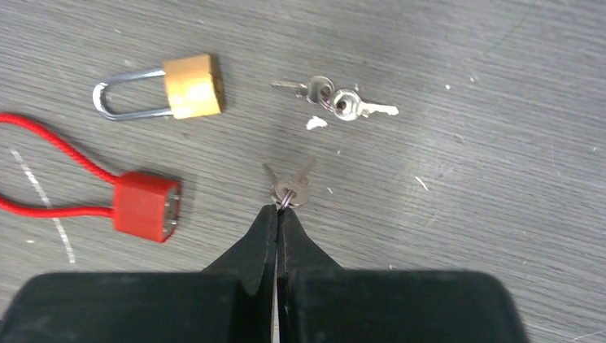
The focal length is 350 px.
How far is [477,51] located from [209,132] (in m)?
0.141

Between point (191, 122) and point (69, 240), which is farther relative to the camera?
point (69, 240)

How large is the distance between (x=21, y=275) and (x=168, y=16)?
0.641 feet

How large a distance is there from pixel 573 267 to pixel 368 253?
10.9 cm

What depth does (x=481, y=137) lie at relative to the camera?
0.183 metres

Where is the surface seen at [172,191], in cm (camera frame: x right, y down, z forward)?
(-7.2, 1.1, 18.8)

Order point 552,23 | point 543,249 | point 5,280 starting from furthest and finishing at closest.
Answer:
point 5,280
point 543,249
point 552,23

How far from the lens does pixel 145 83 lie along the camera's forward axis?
188 mm

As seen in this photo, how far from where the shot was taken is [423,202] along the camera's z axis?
7.59 inches

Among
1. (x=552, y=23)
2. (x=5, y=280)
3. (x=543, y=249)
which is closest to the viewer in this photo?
(x=552, y=23)

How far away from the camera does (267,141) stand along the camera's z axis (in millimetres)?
190

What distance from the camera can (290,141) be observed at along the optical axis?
0.190 metres

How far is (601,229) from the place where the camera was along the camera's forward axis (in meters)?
0.190

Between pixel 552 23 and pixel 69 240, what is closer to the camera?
pixel 552 23

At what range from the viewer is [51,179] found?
204 millimetres

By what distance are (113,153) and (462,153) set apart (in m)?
0.192

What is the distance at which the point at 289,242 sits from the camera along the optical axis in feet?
0.334

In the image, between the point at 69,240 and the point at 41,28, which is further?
the point at 69,240

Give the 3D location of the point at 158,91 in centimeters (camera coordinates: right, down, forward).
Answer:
(-7.9, -4.4, 18.8)

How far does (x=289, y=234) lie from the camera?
4.28 inches

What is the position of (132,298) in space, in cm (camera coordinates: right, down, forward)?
(-1.6, 1.2, 3.2)

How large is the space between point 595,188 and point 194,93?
8.21 inches

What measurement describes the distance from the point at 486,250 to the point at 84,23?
25.1 centimetres
